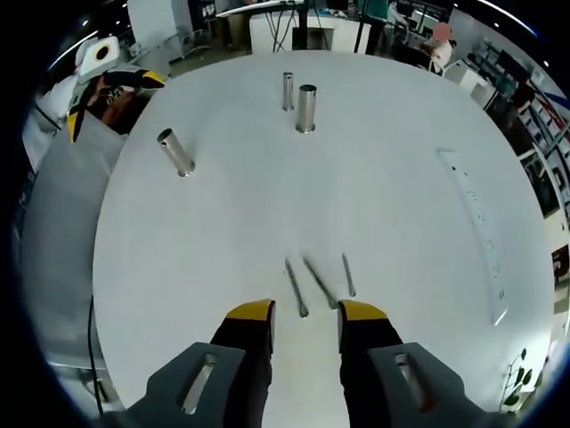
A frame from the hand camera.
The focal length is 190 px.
### Tell me the distance from the camera to the upright metal pins located at column 305, row 109. Answer in m.
0.195

### Distance from the upright metal pins located at column 305, row 109 to the table located at column 223, row 223? Answer in m.
0.158

### Tell me by how much the table located at column 223, row 223 is farther from the camera than the surface at column 318, row 321. Answer in m.
0.034

### Distance of the surface at column 301, row 195 from the lens? Answer in m.
0.193

### how far away is the surface at column 181, row 211 from the camera in this shot
Answer in m.
0.184

### Is the surface at column 176, row 281 or is the surface at column 282, row 137 the farther one from the camera?
surface at column 282, row 137

### Which is nearer in depth, the surface at column 160, row 188 or the surface at column 422, row 320?
surface at column 422, row 320

### Length of the straight line joining the surface at column 318, row 321 and the surface at column 176, row 281? Answer in m.
0.141

